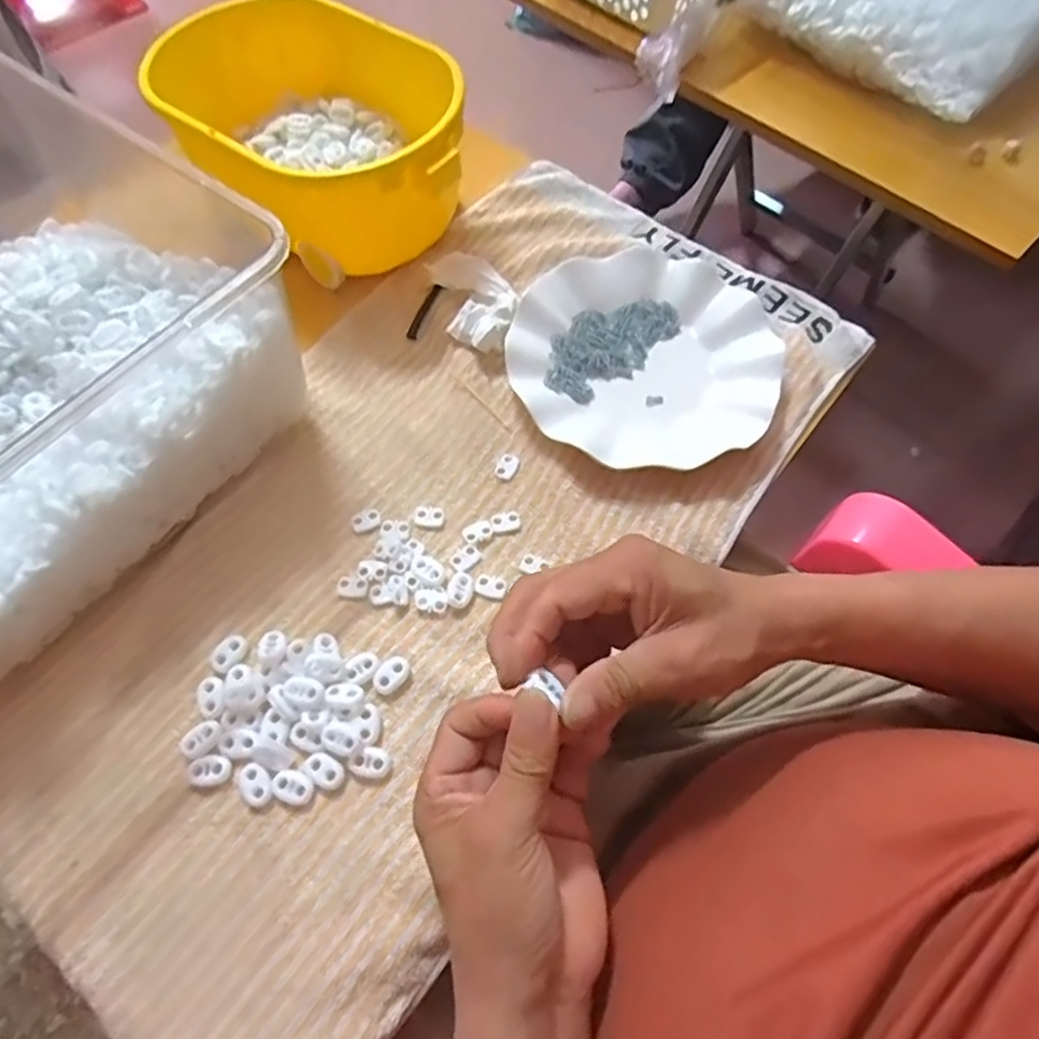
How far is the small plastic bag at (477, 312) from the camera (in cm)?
48.3
